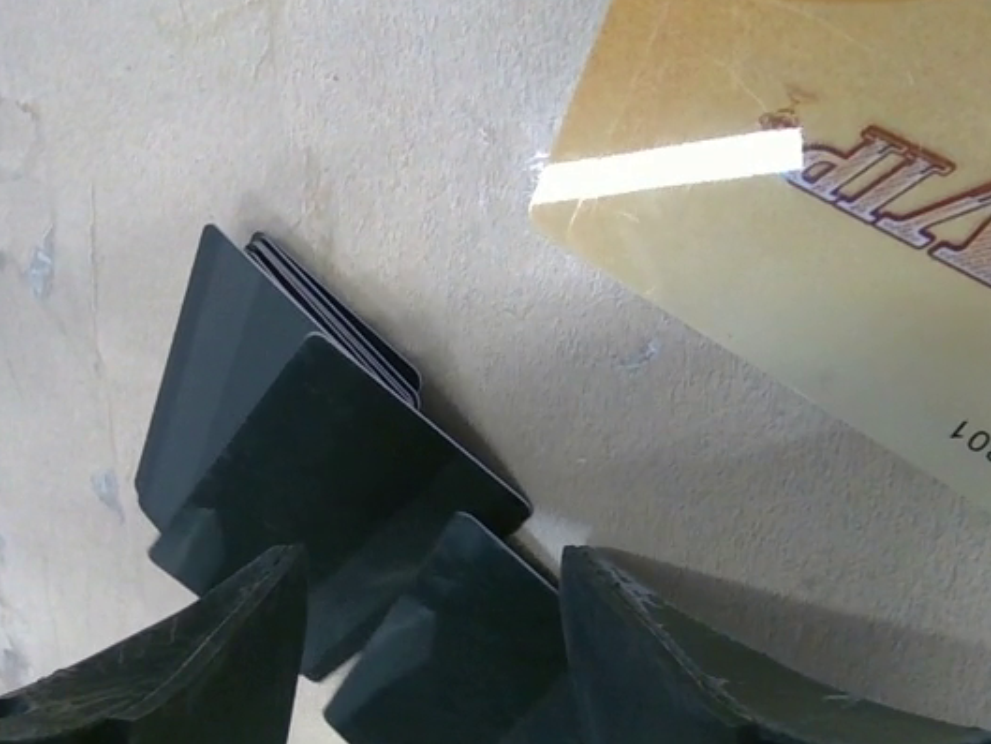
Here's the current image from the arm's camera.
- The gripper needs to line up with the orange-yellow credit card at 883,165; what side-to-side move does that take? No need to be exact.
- My estimate is 5 centimetres right.
